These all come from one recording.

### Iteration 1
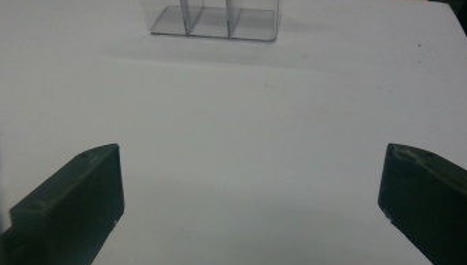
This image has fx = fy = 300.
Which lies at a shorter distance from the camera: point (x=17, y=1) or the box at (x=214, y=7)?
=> box at (x=214, y=7)

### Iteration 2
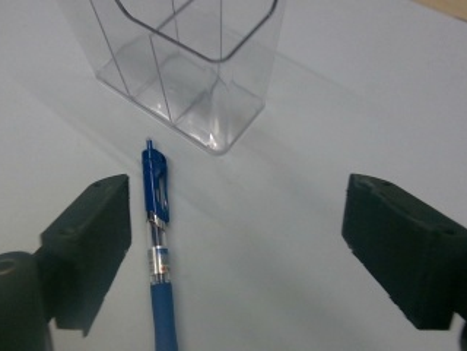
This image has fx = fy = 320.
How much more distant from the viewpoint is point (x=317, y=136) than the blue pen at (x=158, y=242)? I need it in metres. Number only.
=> 0.042
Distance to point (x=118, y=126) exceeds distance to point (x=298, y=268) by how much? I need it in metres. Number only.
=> 0.039

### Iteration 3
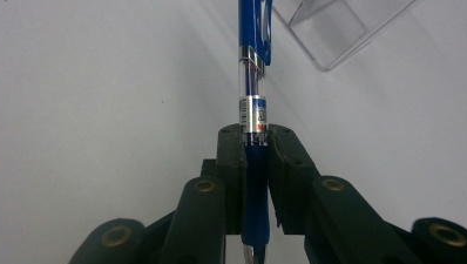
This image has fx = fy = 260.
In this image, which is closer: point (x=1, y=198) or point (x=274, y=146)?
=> point (x=274, y=146)
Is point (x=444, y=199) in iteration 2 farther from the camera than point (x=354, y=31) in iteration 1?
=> no
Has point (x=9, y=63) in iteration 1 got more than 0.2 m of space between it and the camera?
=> yes

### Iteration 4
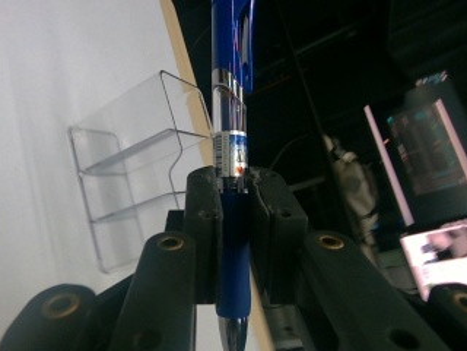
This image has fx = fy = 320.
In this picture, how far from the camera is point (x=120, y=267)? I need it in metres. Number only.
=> 0.255
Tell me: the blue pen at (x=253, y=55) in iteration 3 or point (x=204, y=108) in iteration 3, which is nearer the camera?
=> blue pen at (x=253, y=55) in iteration 3

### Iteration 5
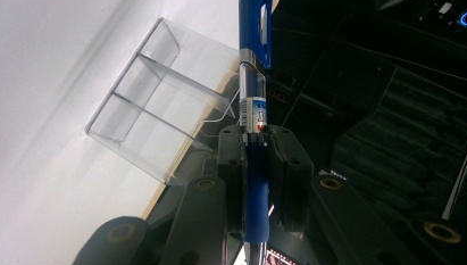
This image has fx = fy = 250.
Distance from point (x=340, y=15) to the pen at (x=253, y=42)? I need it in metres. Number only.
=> 2.553
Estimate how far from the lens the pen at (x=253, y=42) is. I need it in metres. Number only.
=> 0.091
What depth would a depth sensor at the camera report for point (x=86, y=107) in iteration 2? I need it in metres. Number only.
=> 0.231
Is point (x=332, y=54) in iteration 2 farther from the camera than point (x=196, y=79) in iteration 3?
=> yes
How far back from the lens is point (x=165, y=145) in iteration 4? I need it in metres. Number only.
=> 0.213
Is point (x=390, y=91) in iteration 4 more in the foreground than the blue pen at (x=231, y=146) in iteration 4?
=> no
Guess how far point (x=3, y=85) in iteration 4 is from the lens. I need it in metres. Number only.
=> 0.210
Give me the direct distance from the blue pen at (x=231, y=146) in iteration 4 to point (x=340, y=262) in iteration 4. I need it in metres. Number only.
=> 0.042
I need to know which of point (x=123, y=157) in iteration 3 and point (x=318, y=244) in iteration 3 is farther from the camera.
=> point (x=123, y=157) in iteration 3
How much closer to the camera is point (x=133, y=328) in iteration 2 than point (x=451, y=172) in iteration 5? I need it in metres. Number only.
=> 2.840
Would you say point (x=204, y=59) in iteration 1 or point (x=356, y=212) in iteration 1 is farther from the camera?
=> point (x=204, y=59) in iteration 1
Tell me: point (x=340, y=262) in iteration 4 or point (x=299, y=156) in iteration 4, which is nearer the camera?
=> point (x=340, y=262) in iteration 4
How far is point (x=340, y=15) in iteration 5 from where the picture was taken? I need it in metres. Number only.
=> 2.223
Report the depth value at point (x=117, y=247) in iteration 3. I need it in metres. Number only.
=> 0.053
